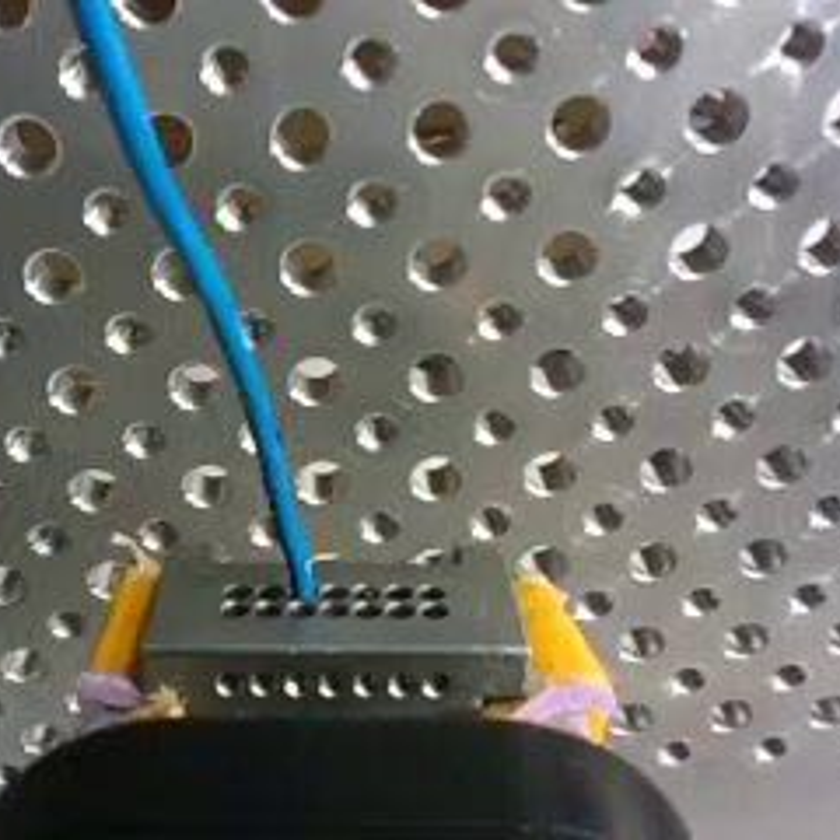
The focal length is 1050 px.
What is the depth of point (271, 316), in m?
0.169
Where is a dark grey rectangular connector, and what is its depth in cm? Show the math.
Pixel: (404, 645)
Edges: (144, 639), (518, 630)
Size in pixels = sqrt((518 - 144)^2 + (639 - 630)^2) = 374 px
Real size ≈ 3.9 cm
Distance from the camera = focal length * real size / size in pixels = 1050 * 3.9 / 374 = 10.9 cm
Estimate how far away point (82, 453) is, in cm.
18.2
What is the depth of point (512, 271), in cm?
16.5
